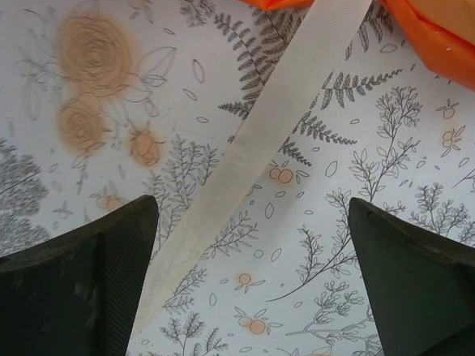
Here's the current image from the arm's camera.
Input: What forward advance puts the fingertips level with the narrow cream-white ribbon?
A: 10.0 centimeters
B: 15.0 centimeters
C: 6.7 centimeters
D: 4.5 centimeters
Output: C
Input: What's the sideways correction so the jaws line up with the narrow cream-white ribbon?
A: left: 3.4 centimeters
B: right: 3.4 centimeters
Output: B
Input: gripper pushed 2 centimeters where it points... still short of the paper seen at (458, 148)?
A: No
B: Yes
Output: B
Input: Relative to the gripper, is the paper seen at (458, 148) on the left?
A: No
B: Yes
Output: A
